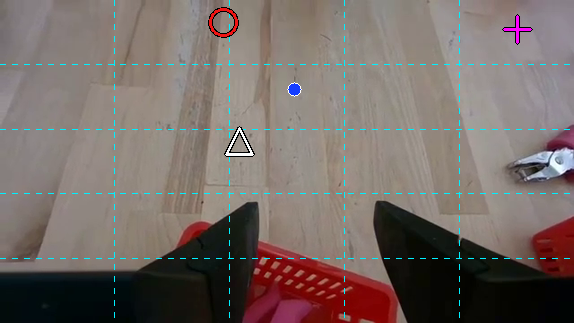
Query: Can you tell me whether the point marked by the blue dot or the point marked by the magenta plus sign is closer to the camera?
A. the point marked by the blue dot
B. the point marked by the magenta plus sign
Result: A. the point marked by the blue dot
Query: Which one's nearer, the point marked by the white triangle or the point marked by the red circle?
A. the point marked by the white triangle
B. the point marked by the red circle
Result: A. the point marked by the white triangle
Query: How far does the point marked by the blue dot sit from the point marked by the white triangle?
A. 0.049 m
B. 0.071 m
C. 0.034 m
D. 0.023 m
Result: B. 0.071 m
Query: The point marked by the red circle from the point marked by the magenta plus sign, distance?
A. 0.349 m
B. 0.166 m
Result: A. 0.349 m
